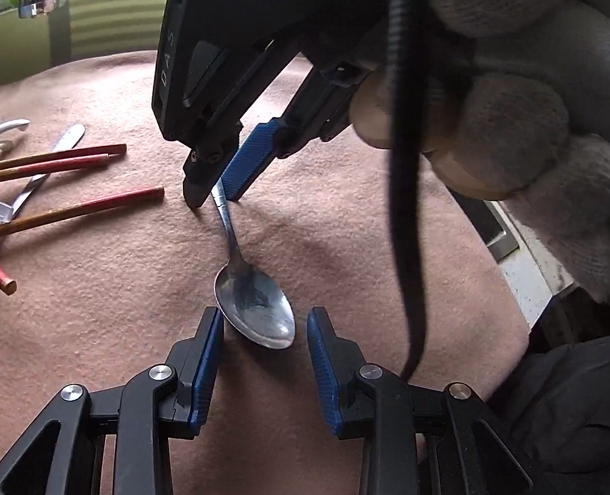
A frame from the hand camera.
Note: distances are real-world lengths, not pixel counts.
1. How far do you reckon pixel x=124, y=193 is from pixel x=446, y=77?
Straight line: 154 millimeters.
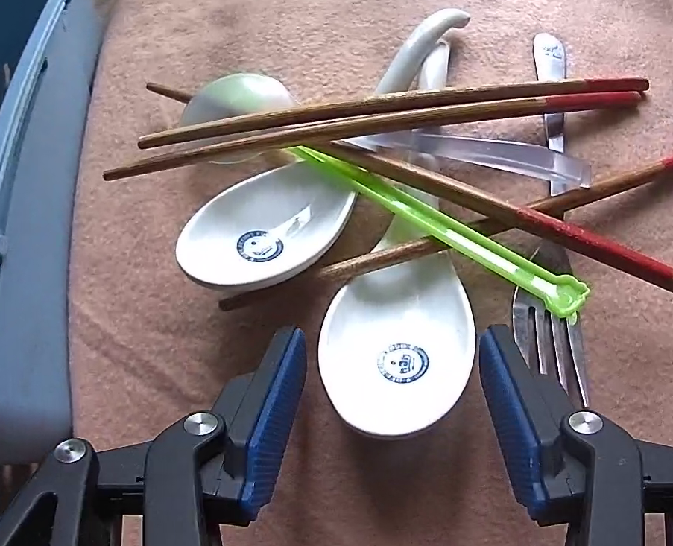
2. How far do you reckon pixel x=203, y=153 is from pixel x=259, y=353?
Straight line: 68 millimeters.
